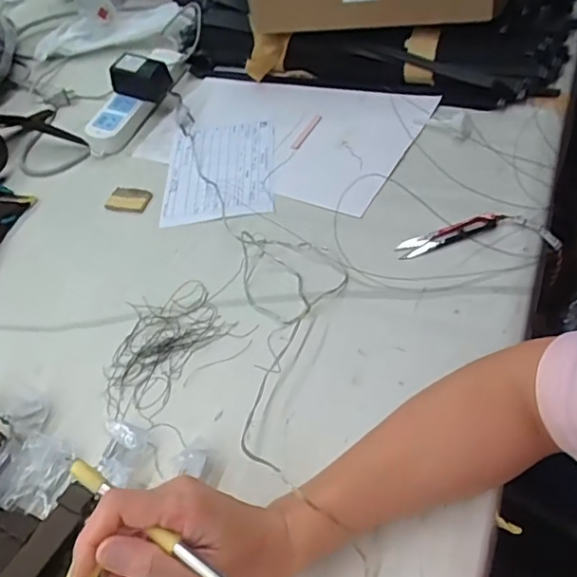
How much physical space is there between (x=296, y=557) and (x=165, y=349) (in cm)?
26.2

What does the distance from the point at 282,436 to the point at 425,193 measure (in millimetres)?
353

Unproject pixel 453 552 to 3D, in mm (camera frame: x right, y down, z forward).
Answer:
(115, 185, 398)

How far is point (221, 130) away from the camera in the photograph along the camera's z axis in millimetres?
818

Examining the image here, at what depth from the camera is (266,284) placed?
0.599m

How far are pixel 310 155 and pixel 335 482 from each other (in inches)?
18.84

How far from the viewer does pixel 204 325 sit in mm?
578

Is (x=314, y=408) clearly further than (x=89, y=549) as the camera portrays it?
Yes

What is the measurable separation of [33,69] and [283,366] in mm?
819

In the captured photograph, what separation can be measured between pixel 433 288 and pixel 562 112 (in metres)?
0.376

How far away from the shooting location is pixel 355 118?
2.627 ft

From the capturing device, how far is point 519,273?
567 millimetres

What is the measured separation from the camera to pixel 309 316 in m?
0.558

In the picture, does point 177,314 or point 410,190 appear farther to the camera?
point 410,190

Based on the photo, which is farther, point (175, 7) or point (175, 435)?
point (175, 7)

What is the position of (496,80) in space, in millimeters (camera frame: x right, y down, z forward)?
(284, -284, 774)

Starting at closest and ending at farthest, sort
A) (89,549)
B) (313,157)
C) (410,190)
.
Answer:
1. (89,549)
2. (410,190)
3. (313,157)

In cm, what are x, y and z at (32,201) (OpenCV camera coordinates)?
(-34.5, -11.7, 76.6)

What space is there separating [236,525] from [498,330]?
0.303 meters

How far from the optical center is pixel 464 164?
717 millimetres

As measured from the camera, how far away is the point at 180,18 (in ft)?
3.393

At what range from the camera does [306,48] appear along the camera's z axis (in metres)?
0.855

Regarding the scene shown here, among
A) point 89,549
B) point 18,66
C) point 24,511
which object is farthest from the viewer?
point 18,66
